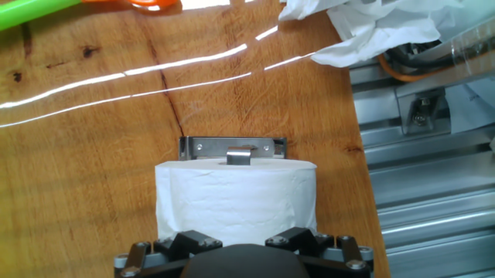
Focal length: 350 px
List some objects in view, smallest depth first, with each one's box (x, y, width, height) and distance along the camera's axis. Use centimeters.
- metal toilet paper holder: [179, 136, 108, 29]; 26.5 cm
- crumpled white tissue paper: [279, 0, 184, 67]; 31.4 cm

